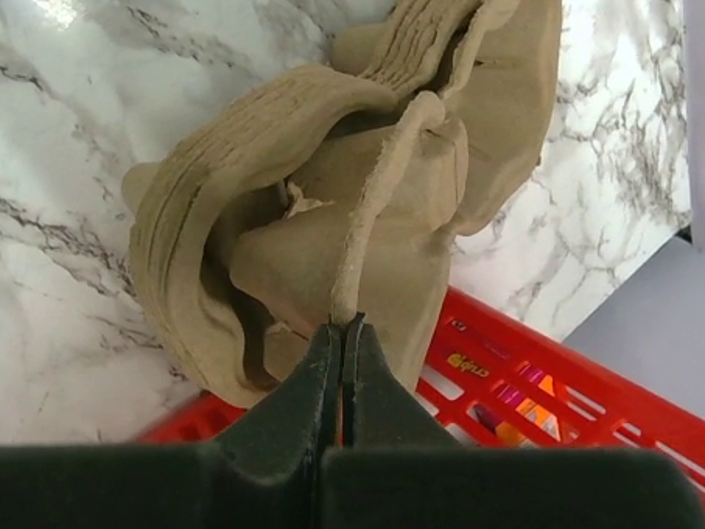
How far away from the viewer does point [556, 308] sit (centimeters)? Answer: 49.8 cm.
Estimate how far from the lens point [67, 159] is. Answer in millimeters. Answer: 247 mm.
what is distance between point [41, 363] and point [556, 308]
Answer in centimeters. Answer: 37.7 cm.
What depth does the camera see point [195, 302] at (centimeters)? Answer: 17.6 cm.
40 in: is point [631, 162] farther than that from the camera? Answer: No.
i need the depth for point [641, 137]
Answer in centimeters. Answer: 45.0 cm.
